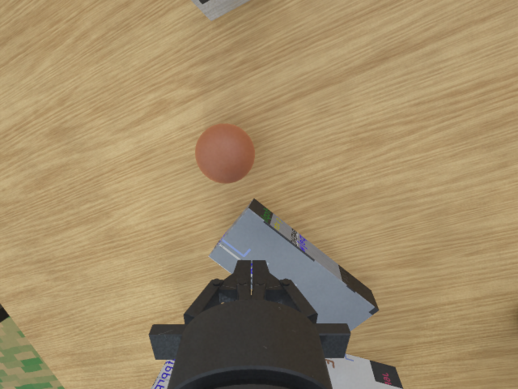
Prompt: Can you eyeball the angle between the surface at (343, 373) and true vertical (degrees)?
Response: roughly 0 deg

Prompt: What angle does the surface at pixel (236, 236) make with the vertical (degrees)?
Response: roughly 90 deg

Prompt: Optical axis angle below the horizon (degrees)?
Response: roughly 70 deg

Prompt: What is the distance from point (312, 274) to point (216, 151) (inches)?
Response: roughly 4.7in

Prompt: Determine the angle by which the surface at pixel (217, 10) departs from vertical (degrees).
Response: roughly 0 deg

